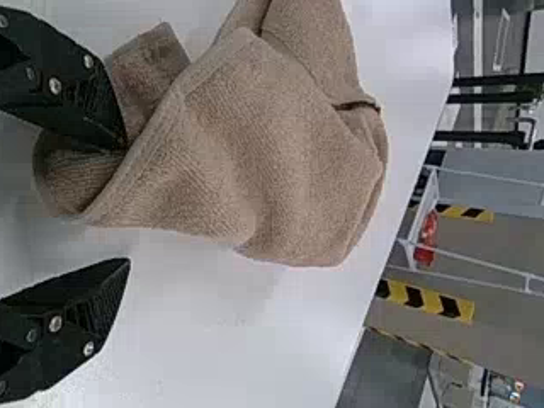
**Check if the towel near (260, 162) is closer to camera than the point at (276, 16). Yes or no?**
yes

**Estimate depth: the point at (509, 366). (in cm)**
~224.8 cm

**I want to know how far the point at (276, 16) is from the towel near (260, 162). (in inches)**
~4.5 in

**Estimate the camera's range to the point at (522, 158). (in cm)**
~241.1 cm

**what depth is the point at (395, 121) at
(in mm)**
~564 mm

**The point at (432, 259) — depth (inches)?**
~80.7 in

